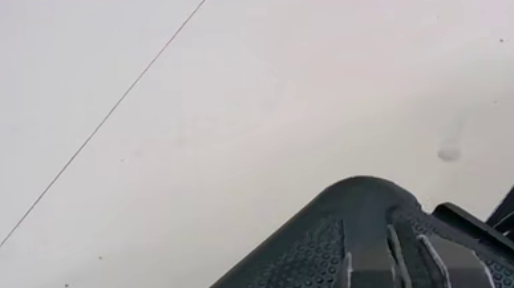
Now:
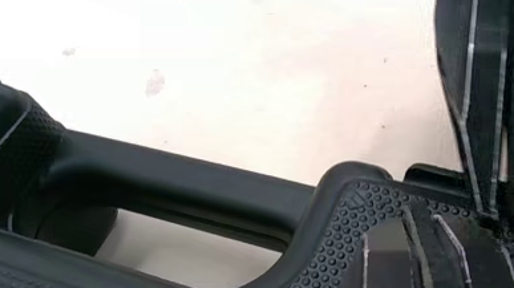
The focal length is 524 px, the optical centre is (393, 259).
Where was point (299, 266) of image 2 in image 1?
moved
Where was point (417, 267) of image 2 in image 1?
on the gripper
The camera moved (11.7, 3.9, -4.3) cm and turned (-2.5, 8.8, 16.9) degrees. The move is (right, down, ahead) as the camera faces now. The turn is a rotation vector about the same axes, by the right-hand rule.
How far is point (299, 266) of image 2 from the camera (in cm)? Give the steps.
Match in image 1: it moved, so can't triangulate
Estimated depth: about 10.2 cm
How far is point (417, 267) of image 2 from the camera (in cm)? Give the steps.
Match in image 1: it moves with the camera, so can't triangulate
Estimated depth: about 7.1 cm
